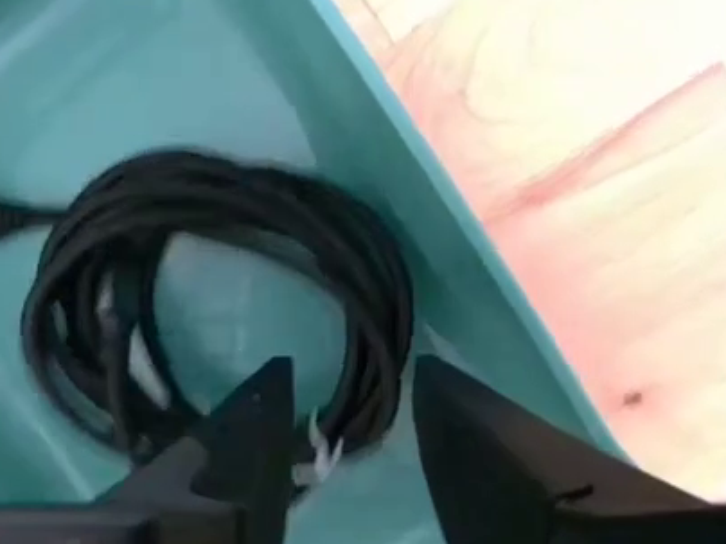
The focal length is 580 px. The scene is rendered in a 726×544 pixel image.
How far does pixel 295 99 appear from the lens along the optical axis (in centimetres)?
13.9

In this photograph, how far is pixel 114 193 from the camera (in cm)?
12.4

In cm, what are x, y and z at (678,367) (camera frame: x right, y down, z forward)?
(7.6, 2.3, 14.9)

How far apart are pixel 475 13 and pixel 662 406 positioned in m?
0.105

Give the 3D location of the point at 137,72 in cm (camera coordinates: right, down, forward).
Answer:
(-5.6, -4.9, 13.9)

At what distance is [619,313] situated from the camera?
0.485ft

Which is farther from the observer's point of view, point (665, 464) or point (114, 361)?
point (665, 464)

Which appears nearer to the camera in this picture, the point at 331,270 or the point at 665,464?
the point at 331,270

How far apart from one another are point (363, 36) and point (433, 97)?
0.022 m

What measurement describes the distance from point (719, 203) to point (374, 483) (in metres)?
0.108

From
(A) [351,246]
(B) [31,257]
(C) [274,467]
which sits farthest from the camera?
(B) [31,257]

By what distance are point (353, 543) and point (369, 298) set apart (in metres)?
0.074

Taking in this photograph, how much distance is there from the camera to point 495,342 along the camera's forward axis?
0.131 metres

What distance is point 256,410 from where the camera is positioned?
7.9 cm

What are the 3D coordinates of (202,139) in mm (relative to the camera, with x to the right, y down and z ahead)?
(-40, -33, 141)

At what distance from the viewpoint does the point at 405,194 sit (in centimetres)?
13.0

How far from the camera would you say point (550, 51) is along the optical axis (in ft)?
0.464

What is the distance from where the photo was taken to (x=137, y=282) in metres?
0.134

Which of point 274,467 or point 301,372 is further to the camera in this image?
point 301,372

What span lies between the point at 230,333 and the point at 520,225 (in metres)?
0.075

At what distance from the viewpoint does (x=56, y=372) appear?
0.130m

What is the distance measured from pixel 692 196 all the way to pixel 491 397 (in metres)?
0.090

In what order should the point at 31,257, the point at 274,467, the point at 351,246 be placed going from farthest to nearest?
the point at 31,257 > the point at 351,246 > the point at 274,467
